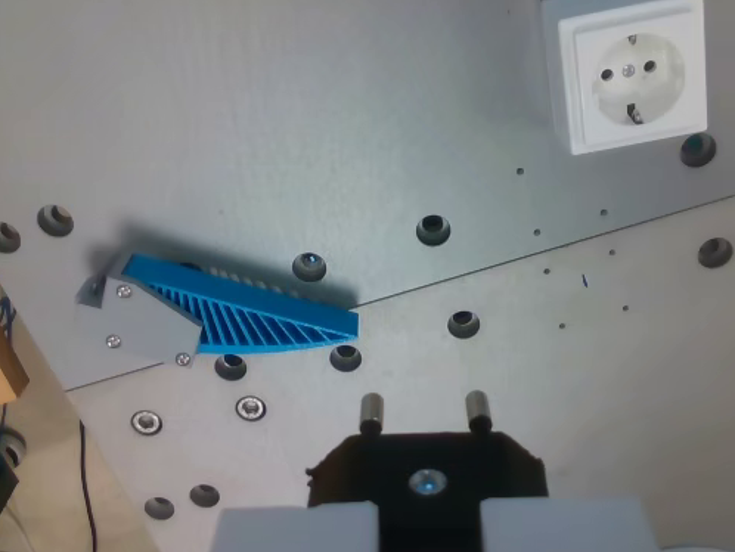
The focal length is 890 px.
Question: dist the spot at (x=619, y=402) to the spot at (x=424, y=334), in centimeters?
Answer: 13

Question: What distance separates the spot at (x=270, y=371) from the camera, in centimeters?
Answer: 52

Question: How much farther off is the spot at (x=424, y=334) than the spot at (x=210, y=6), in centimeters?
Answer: 8

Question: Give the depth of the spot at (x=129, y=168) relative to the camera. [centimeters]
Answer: 47

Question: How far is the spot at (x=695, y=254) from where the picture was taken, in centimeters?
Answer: 48

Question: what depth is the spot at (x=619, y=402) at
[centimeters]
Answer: 52

